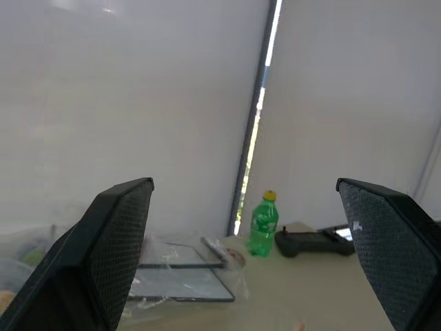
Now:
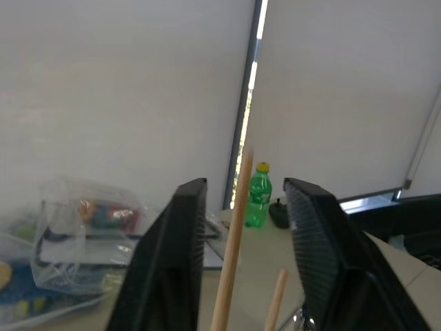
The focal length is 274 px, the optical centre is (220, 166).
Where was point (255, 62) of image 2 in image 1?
[263, 88]
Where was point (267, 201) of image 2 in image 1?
[273, 229]
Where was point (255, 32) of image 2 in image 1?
[265, 58]
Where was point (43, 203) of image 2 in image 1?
[53, 227]
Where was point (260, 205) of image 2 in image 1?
[267, 233]
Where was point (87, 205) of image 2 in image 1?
hidden
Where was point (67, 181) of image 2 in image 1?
[77, 205]
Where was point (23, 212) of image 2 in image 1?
[32, 237]
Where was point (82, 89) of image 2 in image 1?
[95, 114]
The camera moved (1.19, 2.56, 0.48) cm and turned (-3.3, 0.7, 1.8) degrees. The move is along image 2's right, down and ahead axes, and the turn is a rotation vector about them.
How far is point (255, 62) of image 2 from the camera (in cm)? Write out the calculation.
In image 1: (263, 88)
Lens distortion: small
With the camera's turn undone = (263, 88) rotated by (3.3, -0.7, -1.8) degrees = (258, 70)
Parallax in y = 70 - 62 = 8 px, too small to triangulate
Depth by eye: about 88.8 cm
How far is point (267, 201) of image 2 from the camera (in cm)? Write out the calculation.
In image 1: (273, 229)
Lens distortion: small
With the camera's turn undone = (273, 229) rotated by (3.3, -0.7, -1.8) degrees = (271, 211)
Parallax in y = 211 - 201 = 10 px
Pixels from centre = 211 - 166 = 45 px
Depth = (focal length * move down - pixels from centre * move ahead) / parallax = (274 * 2.56 - 45 * 0.48) / 10 = (701.44 - 21.6) / 10 = 679.84 / 10 = 68.0 cm
